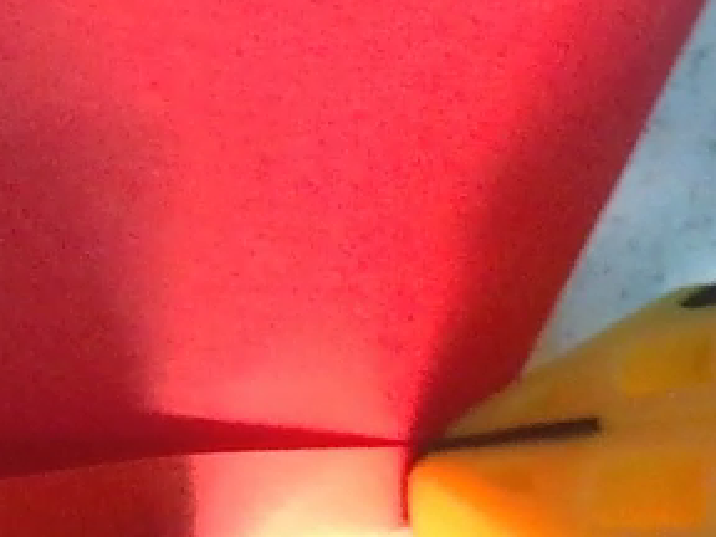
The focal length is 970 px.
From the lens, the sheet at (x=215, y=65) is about 8 cm away.
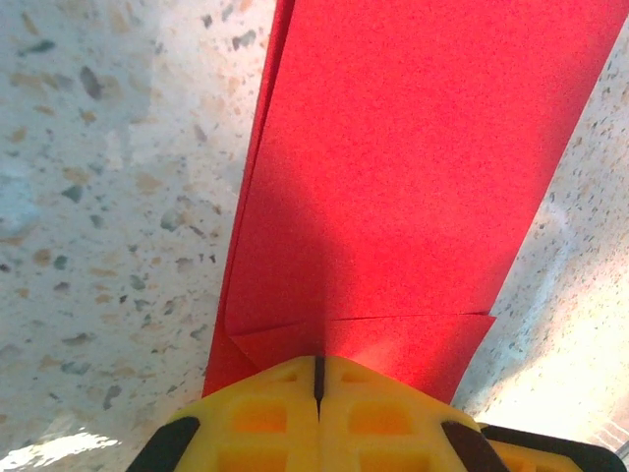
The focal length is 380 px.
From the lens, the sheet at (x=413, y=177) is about 9 cm away.
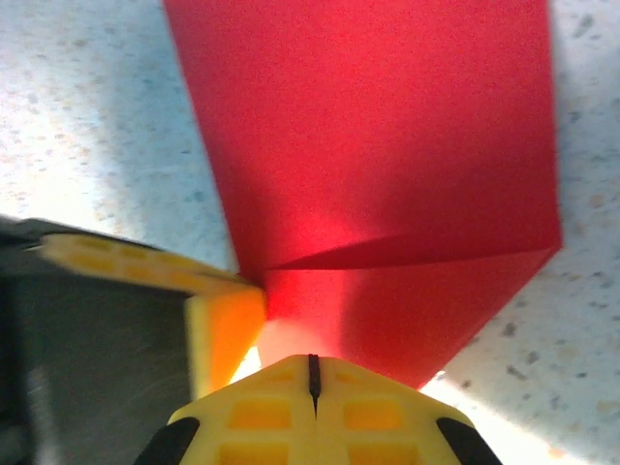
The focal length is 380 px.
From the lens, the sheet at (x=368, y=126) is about 9 cm away.
